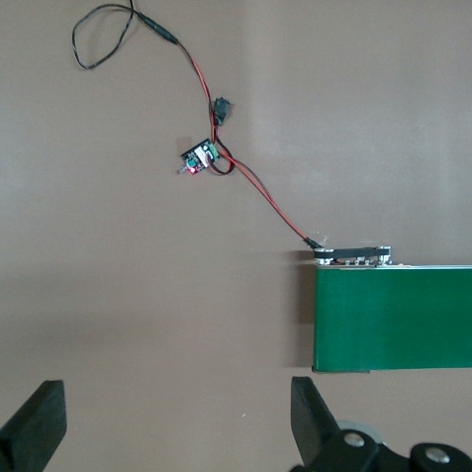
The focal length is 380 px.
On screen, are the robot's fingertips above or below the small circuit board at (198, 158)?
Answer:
below
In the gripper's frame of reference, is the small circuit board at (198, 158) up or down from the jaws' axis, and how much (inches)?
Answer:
up by 5.9 inches
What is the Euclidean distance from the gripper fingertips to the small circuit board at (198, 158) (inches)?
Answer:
17.7 inches
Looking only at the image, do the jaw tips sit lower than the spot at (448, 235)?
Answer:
yes
